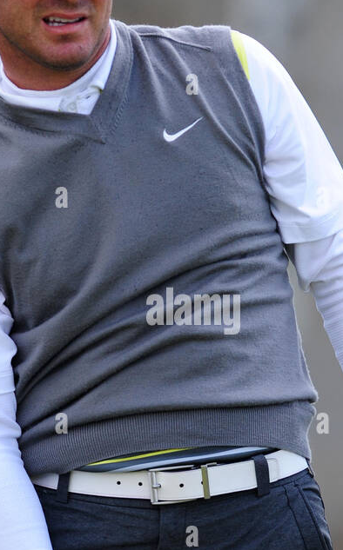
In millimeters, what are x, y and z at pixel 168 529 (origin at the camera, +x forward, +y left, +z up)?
(5442, 5, -402)

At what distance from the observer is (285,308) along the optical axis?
5733 millimetres

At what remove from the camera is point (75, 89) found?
563cm

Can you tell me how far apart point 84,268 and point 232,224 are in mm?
255

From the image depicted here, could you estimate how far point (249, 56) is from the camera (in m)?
5.82

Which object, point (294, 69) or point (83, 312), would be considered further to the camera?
point (294, 69)

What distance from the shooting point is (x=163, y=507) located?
5.47m

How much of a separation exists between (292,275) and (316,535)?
20471mm

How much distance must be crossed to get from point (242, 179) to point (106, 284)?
316mm

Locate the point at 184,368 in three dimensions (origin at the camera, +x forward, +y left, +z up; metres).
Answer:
(5.50, -0.02, -0.15)

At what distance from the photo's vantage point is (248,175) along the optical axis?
5676 mm

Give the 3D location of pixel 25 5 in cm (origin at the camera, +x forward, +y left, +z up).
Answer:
(556, 23, 43)

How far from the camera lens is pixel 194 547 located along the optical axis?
17.9 feet

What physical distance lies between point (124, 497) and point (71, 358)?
255mm

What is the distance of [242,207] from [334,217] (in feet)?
0.69

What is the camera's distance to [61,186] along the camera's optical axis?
5549mm

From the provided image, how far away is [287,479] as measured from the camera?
5598mm

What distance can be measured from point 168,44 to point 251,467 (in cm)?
80

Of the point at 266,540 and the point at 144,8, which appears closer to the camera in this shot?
the point at 266,540

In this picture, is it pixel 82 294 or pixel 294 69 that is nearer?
pixel 82 294

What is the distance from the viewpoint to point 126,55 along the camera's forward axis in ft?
18.9
